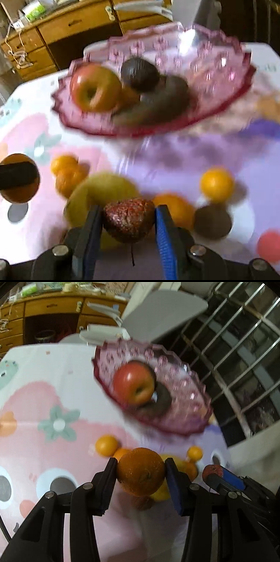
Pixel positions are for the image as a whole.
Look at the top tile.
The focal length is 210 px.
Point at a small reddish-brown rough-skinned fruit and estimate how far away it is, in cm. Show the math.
Position in the image: (128, 219)
Edges: (126, 199), (133, 243)
Span in pixels = √((133 − 126)² + (243 − 199)²) = 45 px
Physical span ≈ 2.5 cm
Depth = focal length × physical span / span in pixels = 210 × 2.5 / 45 = 11.7 cm
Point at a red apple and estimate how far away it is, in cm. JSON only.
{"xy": [94, 88], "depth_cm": 23.6}
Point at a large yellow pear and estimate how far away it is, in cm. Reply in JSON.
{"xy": [93, 194], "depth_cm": 17.2}
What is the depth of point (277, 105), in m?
0.235
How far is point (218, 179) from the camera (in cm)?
17.5
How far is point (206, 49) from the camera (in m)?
0.285
